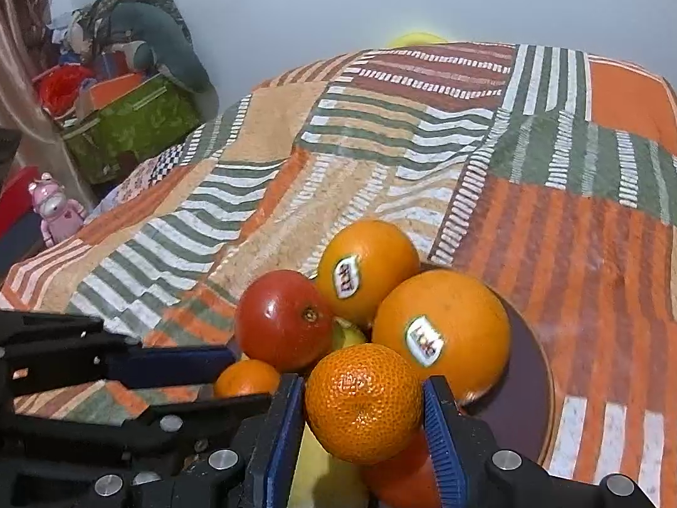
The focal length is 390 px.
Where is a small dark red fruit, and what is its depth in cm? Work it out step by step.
Position in the image: (282, 315)
Endpoints: (242, 349), (321, 295)
Size in pixels = sqrt((321 - 242)^2 + (349 - 295)^2) = 96 px
True size: about 4.5 cm
Distance = focal length * true size / size in pixels = 390 * 4.5 / 96 = 18.3 cm
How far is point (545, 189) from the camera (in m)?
0.285
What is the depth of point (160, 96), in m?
1.247
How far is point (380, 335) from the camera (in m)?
0.181
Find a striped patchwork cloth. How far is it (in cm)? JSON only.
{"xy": [557, 176], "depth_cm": 28.7}
